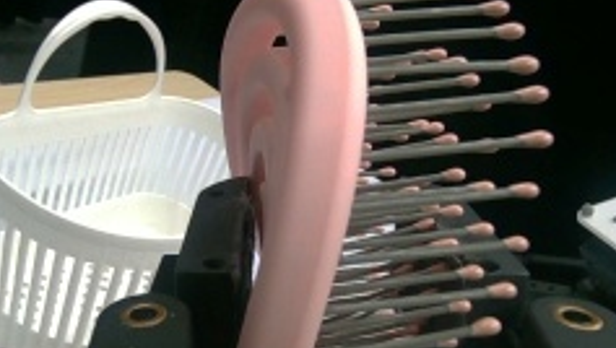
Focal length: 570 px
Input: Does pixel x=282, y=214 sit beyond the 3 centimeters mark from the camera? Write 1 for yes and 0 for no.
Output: 1
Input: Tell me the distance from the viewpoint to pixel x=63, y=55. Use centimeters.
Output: 211.2 centimeters
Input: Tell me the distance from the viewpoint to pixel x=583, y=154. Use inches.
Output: 49.9 inches
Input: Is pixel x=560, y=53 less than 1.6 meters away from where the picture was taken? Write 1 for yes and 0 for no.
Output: 1
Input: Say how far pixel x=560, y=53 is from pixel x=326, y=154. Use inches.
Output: 52.4 inches
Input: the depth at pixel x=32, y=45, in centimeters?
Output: 206.9 centimeters
